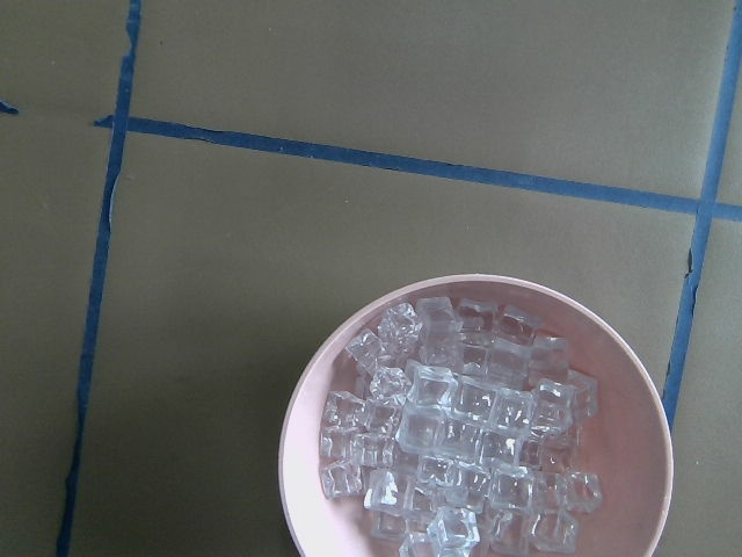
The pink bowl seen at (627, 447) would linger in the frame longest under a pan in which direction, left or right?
Right.
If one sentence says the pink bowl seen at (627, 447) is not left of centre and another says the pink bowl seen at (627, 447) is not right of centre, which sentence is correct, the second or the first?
The first.
